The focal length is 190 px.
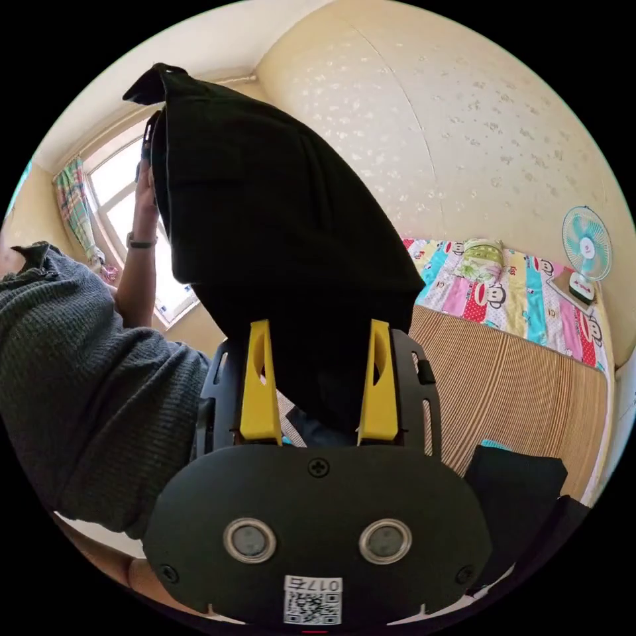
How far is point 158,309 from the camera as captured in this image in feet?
5.008

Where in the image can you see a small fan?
(586, 248)

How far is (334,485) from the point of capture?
0.041 meters

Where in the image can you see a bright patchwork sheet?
(503, 291)

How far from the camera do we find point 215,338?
1941 millimetres

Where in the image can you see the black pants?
(278, 252)

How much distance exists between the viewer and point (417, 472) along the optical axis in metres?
0.041

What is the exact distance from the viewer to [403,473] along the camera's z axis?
42 millimetres

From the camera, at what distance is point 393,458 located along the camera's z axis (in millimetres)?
46
